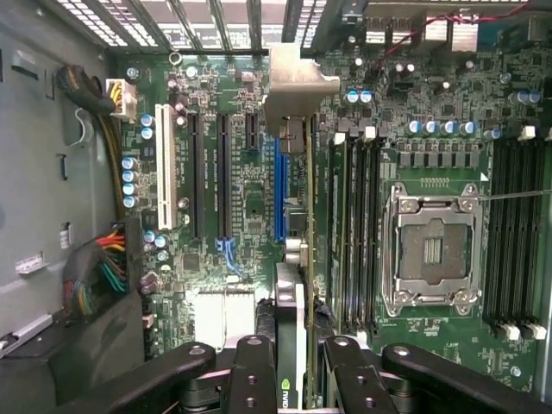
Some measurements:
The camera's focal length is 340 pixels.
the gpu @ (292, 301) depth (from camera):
13.3 cm
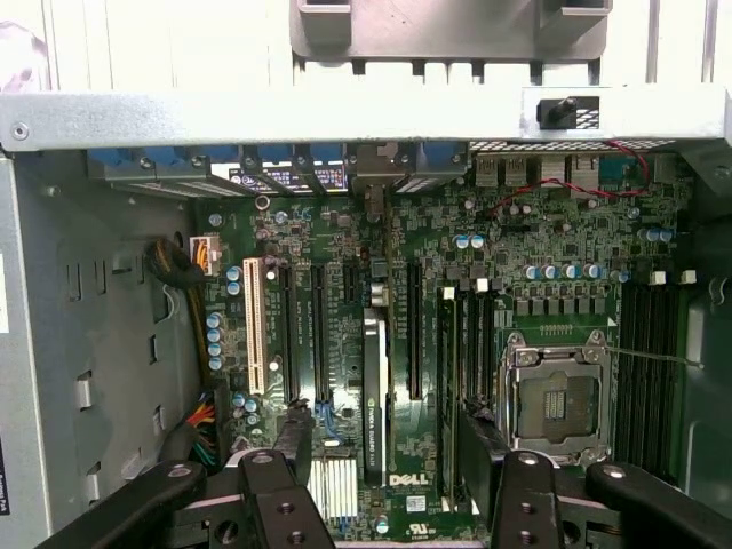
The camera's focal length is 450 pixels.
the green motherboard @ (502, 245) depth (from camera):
29.2 cm
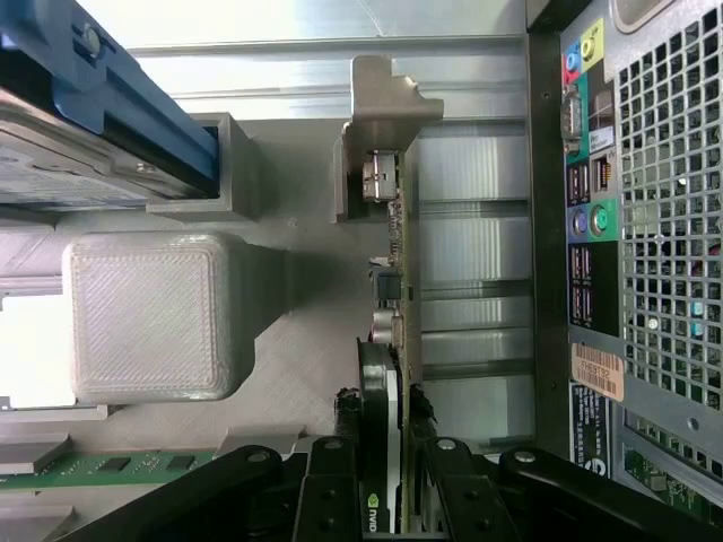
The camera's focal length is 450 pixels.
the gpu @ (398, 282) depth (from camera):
14.5 cm
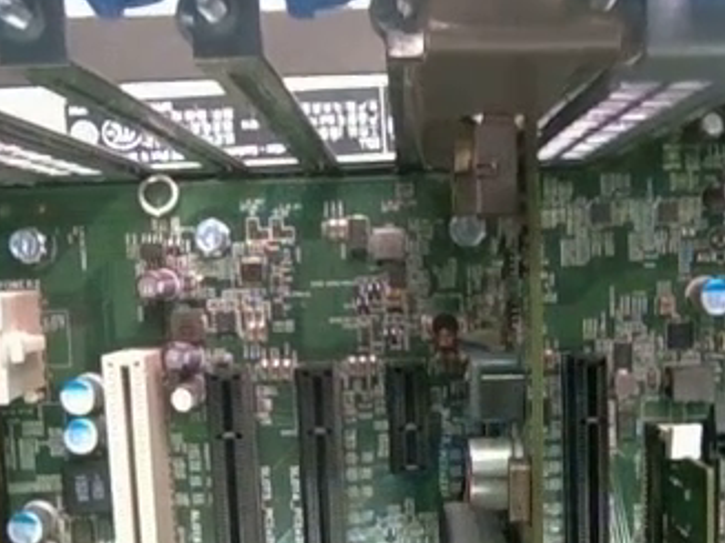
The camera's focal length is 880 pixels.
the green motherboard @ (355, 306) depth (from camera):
20.3 cm
